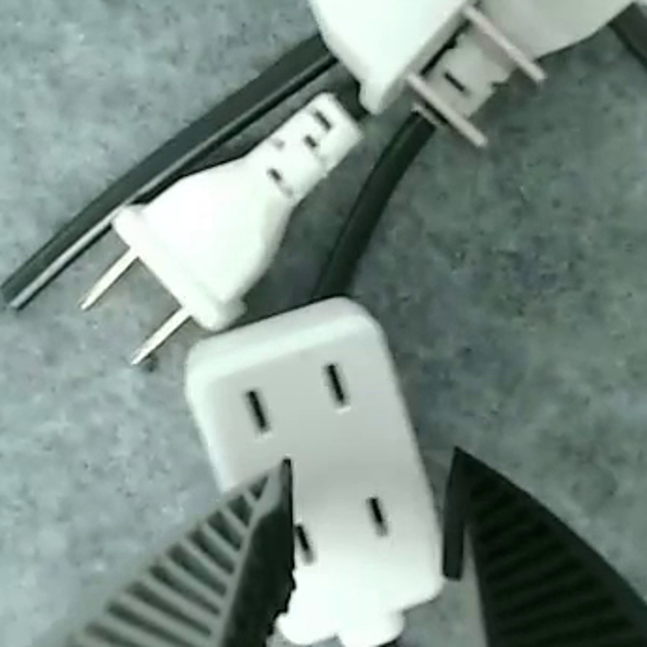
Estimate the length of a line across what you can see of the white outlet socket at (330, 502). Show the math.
Actual size ~ 5.1 cm
Edge pixels: (269, 319), (378, 645)
Apparent size = sqrt((378 - 269)**2 + (645 - 319)**2) = 344 px
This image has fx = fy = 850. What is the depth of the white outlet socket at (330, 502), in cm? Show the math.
Distance = focal length * actual size / apparent size = 850 * 5.1 / 344 = 12.6 cm
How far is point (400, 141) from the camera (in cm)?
14.0
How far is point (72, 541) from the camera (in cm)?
14.9
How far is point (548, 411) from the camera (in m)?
0.148
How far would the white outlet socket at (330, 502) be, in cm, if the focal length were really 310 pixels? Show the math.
Distance = focal length * actual size / apparent size = 310 * 5.1 / 344 = 4.6 cm
